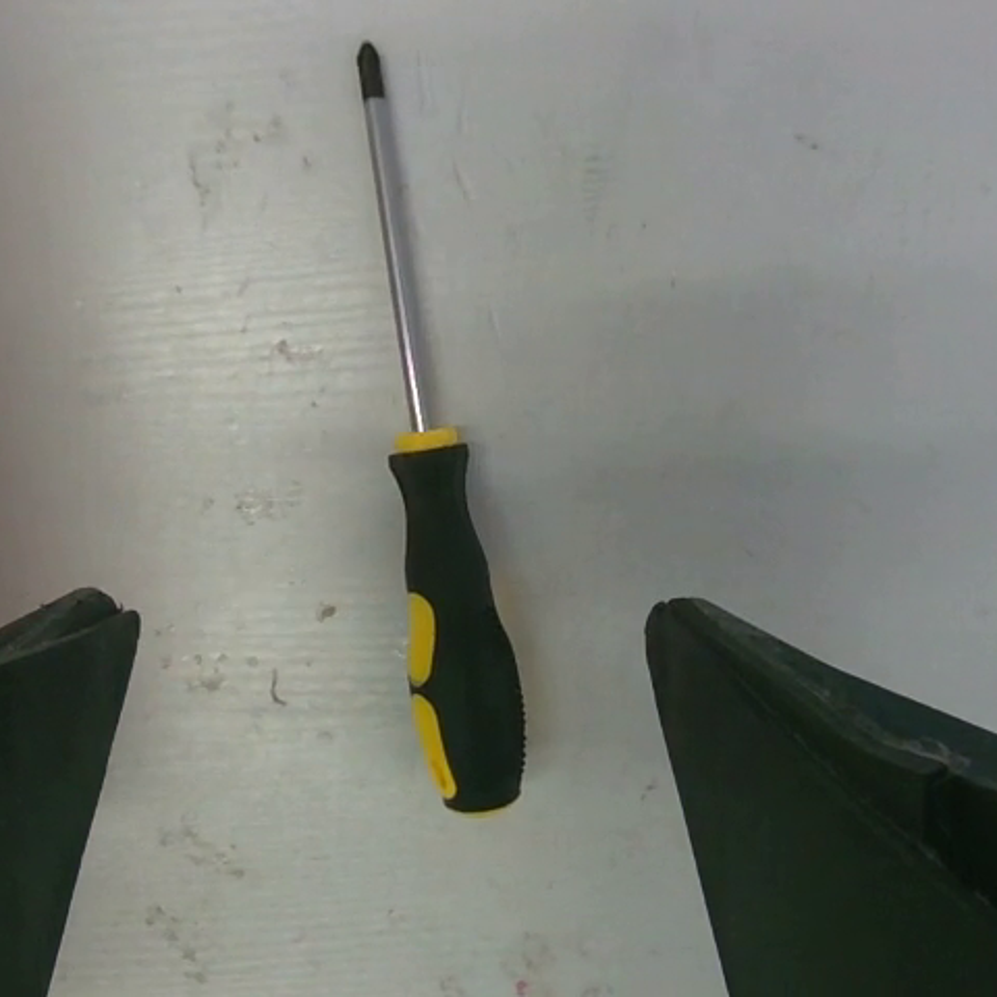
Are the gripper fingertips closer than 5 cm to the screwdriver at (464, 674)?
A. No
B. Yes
A.
